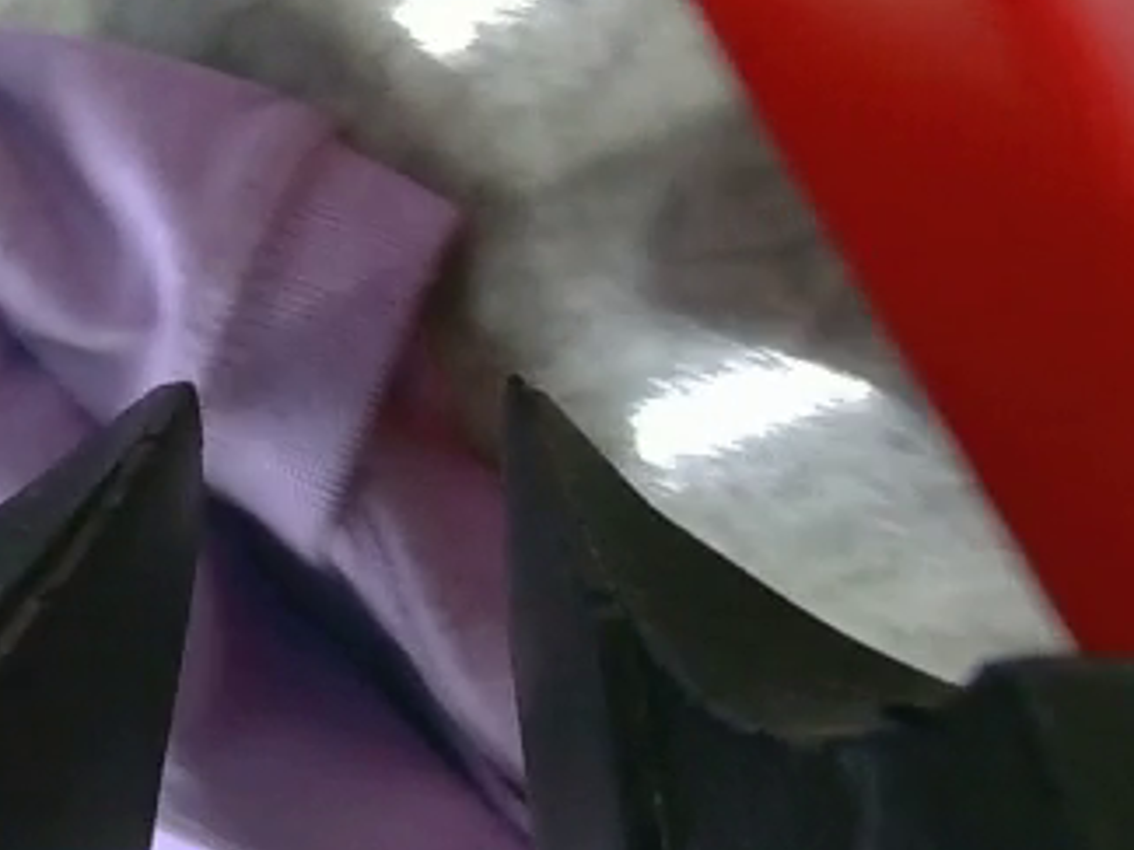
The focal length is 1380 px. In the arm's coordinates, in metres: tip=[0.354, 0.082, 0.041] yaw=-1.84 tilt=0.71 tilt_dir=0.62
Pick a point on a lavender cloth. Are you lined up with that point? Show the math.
Lavender cloth: at (12, 232)
Where the gripper would land if lowered straight down: (389, 387)
Gap right in the image ≈ -0.039 m
Gap up in the image ≈ 0.016 m
Image right, in the arm's axes = (cos(yaw), sin(yaw)) = (cos(-1.84), sin(-1.84)) = (-0.266, -0.964)
Image up, in the arm's axes = (-sin(yaw), cos(yaw)) = (0.964, -0.266)
Move = gap right * image right + gap up * image up = -0.039 * (-0.266, -0.964) + 0.016 * (0.964, -0.266) = (0.026, 0.033) m
New position = tip + move = (0.354, 0.082) + (0.026, 0.033) = (0.380, 0.115) m
Length of the move = sqrt(0.026^2 + 0.033^2) = 0.042 m
Lined up (within 0.02 m)? 0.042 >= 0.02, so no
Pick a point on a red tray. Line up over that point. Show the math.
Red tray: at (1111, 50)
Where the gripper would land if lowered straight down: (389, 387)
Gap right in the image ≈ 0.070 m
Gap up in the image ≈ 0.065 m
Image right, in the arm's axes = (cos(yaw), sin(yaw)) = (cos(-1.84), sin(-1.84)) = (-0.266, -0.964)
Image up, in the arm's axes = (-sin(yaw), cos(yaw)) = (0.964, -0.266)
Move = gap right * image right + gap up * image up = 0.070 * (-0.266, -0.964) + 0.065 * (0.964, -0.266) = (0.044, -0.085) m
New position = tip + move = (0.354, 0.082) + (0.044, -0.085) = (0.398, -0.003) m
Length of the move = sqrt(0.044^2 + (-0.085)^2) = 0.096 m
Already lined up (within 0.02 m)? 0.096 >= 0.02, so no
